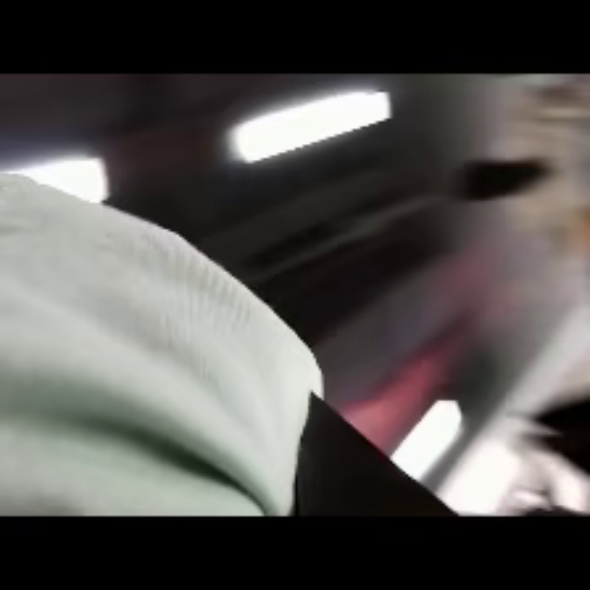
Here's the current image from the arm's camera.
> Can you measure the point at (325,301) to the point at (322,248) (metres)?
0.049
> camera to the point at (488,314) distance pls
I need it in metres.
0.831
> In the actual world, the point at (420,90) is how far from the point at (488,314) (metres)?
0.306
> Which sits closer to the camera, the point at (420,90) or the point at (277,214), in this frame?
point at (277,214)
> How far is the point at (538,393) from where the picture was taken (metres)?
0.937
